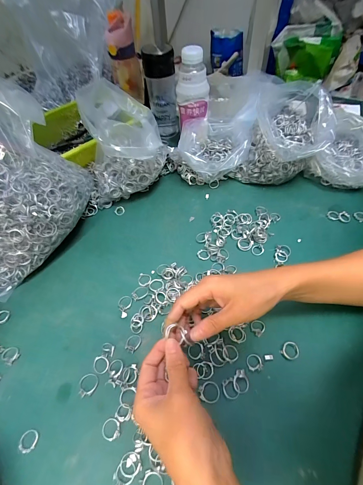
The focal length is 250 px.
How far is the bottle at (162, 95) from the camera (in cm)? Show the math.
Opposite edges: (157, 45), (165, 143)
Physical size ≈ 23.2 cm
Size in the image = √((165 − 157)² + (143 − 45)²) = 98 px
Distance from the camera = focal length × physical size ÷ size in the image = 250 × 23.2 ÷ 98 = 59.2 cm
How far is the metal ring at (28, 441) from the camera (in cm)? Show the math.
Opposite edges: (34, 429), (23, 454)
Physical size ≈ 3.0 cm
Size in the image = √((34 − 23)² + (454 − 429)²) = 27 px
Distance from the camera = focal length × physical size ÷ size in the image = 250 × 3.0 ÷ 27 = 27.8 cm
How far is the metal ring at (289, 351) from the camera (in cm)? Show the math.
Opposite edges: (289, 341), (289, 360)
Physical size ≈ 2.5 cm
Size in the image = 360 − 341 = 19 px
Distance from the camera = focal length × physical size ÷ size in the image = 250 × 2.5 ÷ 19 = 32.9 cm
